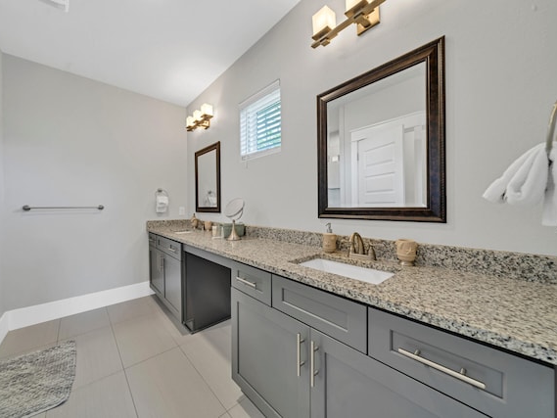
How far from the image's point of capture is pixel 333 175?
4.89 ft

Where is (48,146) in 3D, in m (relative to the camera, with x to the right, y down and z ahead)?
(-2.37, -0.64, 2.29)

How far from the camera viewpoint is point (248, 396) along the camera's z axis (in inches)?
49.4

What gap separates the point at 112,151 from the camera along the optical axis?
2.67 metres

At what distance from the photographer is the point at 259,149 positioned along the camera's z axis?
6.81 feet

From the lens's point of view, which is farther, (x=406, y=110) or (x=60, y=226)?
(x=60, y=226)

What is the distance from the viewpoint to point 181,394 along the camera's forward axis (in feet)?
4.53

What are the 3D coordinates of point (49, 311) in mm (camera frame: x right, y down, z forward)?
(-2340, 1047, 2271)

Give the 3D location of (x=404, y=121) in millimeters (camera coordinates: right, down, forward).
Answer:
(648, -450, 1196)

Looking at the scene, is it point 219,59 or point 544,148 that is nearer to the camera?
point 544,148

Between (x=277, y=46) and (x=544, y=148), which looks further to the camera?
(x=277, y=46)

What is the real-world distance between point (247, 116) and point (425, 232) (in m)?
1.82

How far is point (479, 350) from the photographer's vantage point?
558 mm

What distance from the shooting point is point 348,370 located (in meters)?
0.81

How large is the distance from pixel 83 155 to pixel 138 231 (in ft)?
3.40

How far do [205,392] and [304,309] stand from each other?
3.34 ft

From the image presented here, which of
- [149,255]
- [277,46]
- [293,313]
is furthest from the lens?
[149,255]

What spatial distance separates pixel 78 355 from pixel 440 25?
3.08m

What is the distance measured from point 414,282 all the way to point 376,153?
73 cm

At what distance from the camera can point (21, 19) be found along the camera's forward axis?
1.72 metres

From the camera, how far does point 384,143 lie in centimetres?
128

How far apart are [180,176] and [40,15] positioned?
189cm

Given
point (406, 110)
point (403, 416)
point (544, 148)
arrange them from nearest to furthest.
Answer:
point (544, 148), point (403, 416), point (406, 110)
